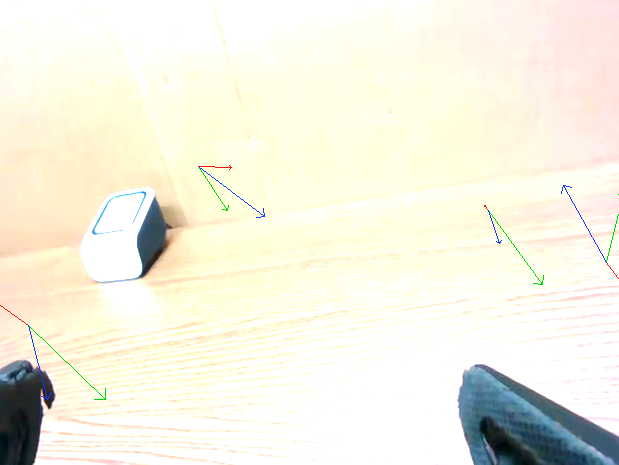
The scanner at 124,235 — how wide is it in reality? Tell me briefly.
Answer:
Roughly 12.9 centimetres.
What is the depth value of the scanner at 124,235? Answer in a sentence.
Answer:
It's roughly 57.0 centimetres from the lens.
